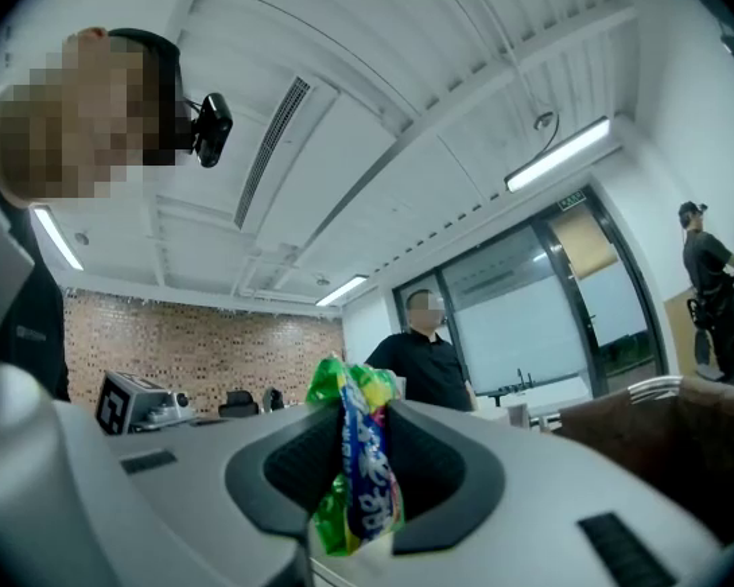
Pick the nearer of point <458, 182> and point <501, 124>. Tell me briefly.
That's point <501, 124>.
Quick one: point <368, 143> or point <437, 323>, which is farther out from the camera? Tell me briefly.
Point <368, 143>, it's more distant.
From the camera, how far is point <430, 342>, in metres? Tell me briefly.
Point <430, 342> sits about 1.0m away.
How far is point <206, 330> from where the picture was taken, in metres? Tell me briefly.
Approximately 2.8m.
the depth at point <500, 236>, in metres? Tell me briefly.
Looks like 2.5m.
What's the straight distance from point <501, 124> over to point <368, 143>, in metres? Tell me briefly.
My estimate is 1.3m.
